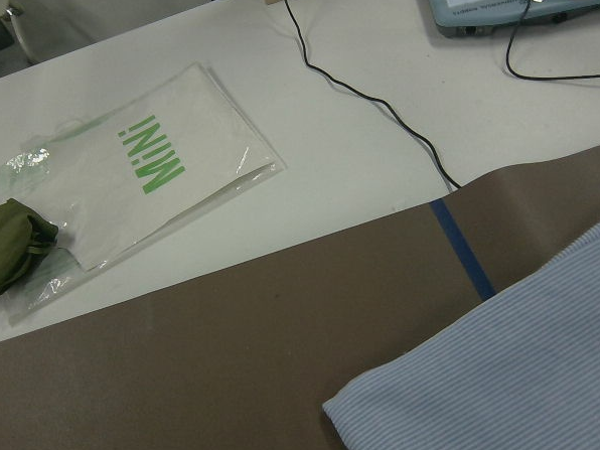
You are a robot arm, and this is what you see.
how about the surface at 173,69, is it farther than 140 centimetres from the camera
no

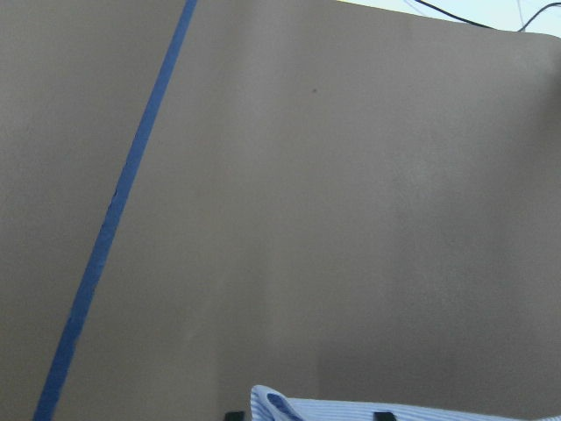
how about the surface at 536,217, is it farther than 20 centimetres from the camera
yes

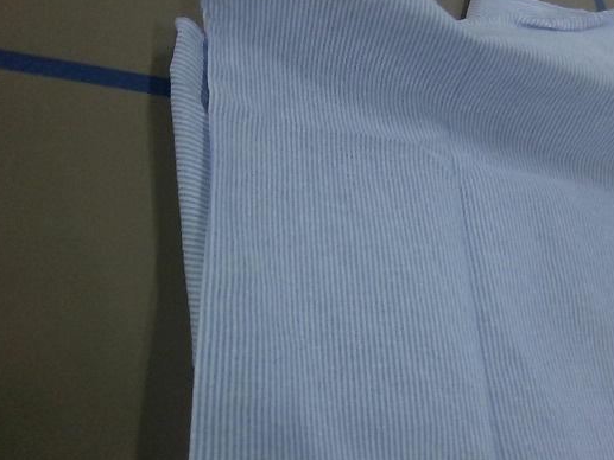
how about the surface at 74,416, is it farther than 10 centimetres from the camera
yes

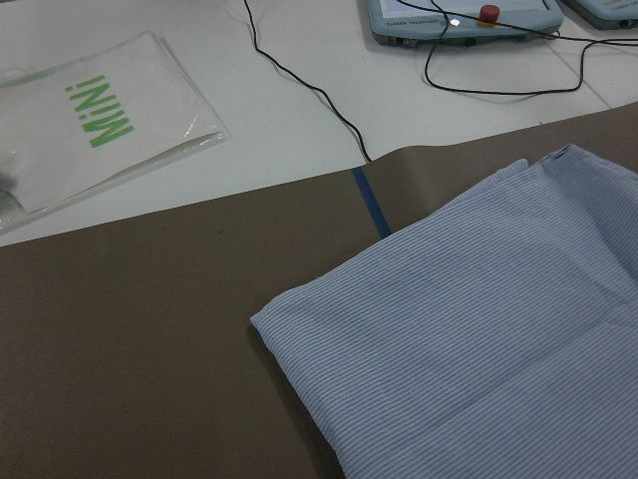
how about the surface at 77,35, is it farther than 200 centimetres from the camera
no

